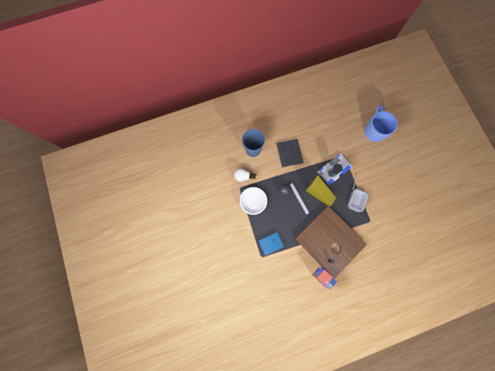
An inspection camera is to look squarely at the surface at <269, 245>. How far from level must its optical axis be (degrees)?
90
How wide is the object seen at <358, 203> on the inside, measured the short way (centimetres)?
4.4
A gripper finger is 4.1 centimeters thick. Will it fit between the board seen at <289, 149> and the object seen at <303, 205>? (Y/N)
Y
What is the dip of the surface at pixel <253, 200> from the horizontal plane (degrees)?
1
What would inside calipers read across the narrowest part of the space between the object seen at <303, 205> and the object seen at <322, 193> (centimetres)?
3.1
